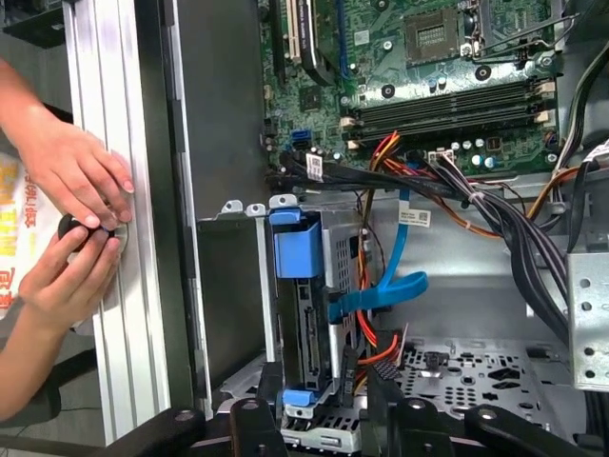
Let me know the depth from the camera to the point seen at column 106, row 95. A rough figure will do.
about 474 millimetres

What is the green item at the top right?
It is a computer circuit board.

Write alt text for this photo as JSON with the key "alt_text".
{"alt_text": "An open computer case with a green circuit board and bundled cables, a dark gripper at the bottom edge, and a person's hands at the left."}

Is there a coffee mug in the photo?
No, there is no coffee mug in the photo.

